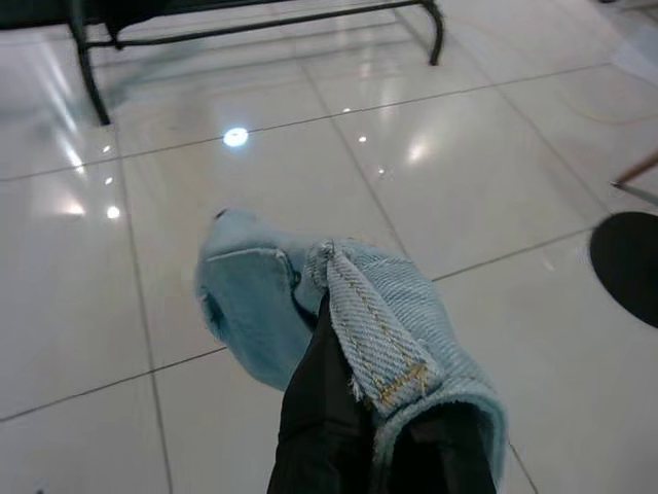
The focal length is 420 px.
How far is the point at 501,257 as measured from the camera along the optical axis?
948 mm

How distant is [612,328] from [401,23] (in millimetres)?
1164

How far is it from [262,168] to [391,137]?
35.8 centimetres

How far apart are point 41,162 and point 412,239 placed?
89.9 centimetres

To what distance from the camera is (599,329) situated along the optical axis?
0.878m

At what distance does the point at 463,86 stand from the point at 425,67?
0.452ft

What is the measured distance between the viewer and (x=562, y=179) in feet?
3.597

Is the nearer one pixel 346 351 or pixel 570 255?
pixel 346 351

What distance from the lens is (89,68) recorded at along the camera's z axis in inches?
39.72

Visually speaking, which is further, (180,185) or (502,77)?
(502,77)

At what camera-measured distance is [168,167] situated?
101.3 cm

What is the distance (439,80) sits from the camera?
50.63 inches

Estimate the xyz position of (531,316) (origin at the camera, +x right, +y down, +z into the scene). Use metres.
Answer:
(0.419, 0.150, 0.879)

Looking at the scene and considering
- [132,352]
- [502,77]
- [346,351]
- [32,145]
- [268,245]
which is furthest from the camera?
[502,77]

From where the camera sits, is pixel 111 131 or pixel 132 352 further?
pixel 111 131

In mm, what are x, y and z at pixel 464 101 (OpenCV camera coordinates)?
(392, -427, 1241)

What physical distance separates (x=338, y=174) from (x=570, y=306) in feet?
1.973

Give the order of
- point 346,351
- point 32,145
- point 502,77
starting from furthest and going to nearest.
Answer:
point 502,77 → point 32,145 → point 346,351

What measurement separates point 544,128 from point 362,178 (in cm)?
58.8

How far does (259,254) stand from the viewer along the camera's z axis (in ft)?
0.430

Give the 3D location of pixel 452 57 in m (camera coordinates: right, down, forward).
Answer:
(0.394, -0.614, 1.362)

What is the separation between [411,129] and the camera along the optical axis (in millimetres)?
1153

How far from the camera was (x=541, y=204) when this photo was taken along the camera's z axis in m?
1.043
